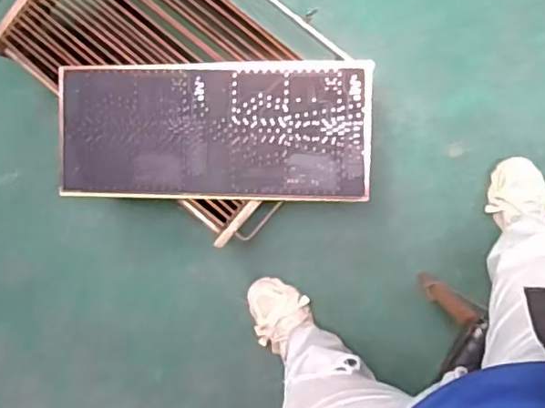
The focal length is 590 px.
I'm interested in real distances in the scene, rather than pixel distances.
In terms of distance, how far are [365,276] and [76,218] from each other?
2.073 feet

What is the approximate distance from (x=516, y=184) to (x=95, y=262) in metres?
0.873

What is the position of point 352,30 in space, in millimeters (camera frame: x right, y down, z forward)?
(155, -339, 1130)

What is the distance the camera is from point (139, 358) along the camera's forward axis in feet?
4.160

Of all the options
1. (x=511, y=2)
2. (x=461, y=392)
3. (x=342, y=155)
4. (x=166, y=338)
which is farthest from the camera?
(x=166, y=338)

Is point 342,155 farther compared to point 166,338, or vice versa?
point 166,338

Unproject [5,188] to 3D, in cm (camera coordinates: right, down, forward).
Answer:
(-58.4, -3.6, 126.2)

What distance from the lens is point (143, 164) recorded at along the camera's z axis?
3.299 feet

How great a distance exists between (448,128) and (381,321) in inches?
15.68

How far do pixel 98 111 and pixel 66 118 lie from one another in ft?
0.192

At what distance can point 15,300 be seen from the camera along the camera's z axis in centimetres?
130.8

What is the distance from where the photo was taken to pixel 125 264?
4.160ft

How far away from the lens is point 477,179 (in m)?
1.158

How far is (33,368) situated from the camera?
1.323 meters

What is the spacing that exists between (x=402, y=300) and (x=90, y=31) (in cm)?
78.2

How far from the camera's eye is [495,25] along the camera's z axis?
111.7 cm

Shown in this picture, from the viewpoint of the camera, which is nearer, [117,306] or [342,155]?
[342,155]

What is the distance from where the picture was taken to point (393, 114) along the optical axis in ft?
3.709

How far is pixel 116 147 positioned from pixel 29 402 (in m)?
0.688

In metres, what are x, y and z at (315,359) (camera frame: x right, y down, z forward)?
(0.055, 0.198, 0.779)

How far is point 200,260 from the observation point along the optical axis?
1.215 meters

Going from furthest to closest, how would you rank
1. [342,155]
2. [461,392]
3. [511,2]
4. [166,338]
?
[166,338] > [511,2] > [342,155] > [461,392]

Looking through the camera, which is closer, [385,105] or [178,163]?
[178,163]
